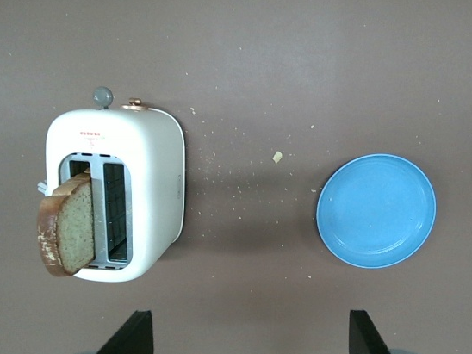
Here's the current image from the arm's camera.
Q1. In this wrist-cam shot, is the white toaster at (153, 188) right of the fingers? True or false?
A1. False.

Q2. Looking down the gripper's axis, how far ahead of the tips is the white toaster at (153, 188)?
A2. 26 centimetres in the pointing direction.

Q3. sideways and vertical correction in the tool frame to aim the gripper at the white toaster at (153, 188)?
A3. You'd move 14 centimetres left and 4 centimetres up.

